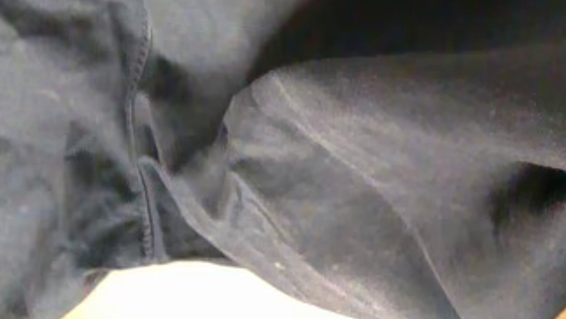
<question>Check whether the distance from the camera to the surface at (81, 53) is below 20in. Answer yes or no.</question>
<answer>Yes.</answer>
<question>please estimate depth for the surface at (293, 318)
A rough figure will do.</question>
<answer>13in.</answer>
<question>camera to the surface at (91, 86) distance pls
A rough figure will do.</question>
<answer>10in.</answer>
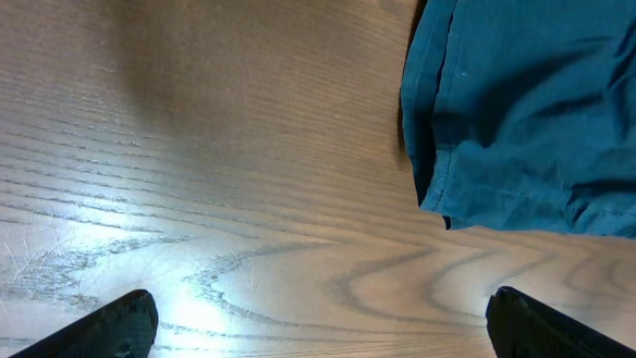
<question>Check whether the distance from the camera to the surface at (294, 105) is below 4in. Answer yes or no.</question>
<answer>No.</answer>
<question>please estimate depth for the surface at (304, 169)
A rough figure will do.</question>
<answer>10in.</answer>
<question>camera to the surface at (509, 168) distance pls
A rough figure will do.</question>
<answer>13in.</answer>
